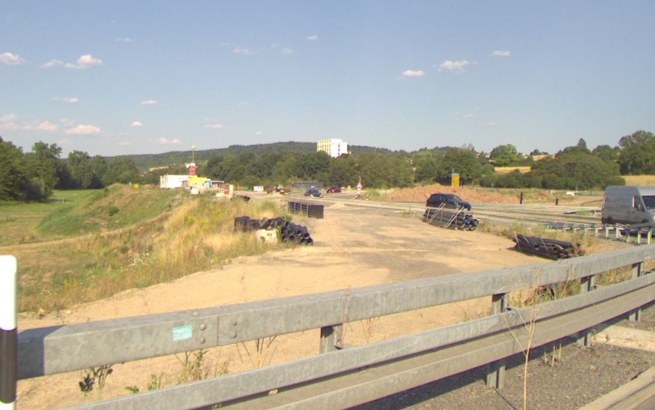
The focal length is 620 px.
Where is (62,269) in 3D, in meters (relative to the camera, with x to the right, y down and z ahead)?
(-25.03, 5.86, 57.15)

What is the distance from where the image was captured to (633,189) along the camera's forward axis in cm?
3477

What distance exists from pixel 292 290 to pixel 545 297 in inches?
217

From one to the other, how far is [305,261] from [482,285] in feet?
25.5

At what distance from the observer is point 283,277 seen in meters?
16.9

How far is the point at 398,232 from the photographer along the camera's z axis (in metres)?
39.2

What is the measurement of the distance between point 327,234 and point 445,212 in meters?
12.5

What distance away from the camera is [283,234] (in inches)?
1297

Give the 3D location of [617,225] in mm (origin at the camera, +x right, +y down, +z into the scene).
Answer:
(14324, 983, 32242)

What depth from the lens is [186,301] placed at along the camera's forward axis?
12619 mm

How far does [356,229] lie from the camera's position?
1582 inches

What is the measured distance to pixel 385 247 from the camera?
32559 millimetres

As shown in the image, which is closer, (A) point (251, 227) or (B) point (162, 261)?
(B) point (162, 261)

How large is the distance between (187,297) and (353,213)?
41.5 m

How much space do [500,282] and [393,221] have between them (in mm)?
29229

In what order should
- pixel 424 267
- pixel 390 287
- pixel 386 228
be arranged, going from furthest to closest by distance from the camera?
pixel 386 228 → pixel 424 267 → pixel 390 287

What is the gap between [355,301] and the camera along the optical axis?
13.1m

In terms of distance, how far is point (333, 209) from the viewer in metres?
60.0

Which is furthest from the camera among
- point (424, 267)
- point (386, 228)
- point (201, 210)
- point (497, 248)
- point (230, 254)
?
point (201, 210)

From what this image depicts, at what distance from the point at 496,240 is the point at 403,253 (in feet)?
34.9

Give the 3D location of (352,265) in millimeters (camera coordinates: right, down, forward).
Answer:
(796, 1946, 21005)

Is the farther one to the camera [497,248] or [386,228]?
[386,228]
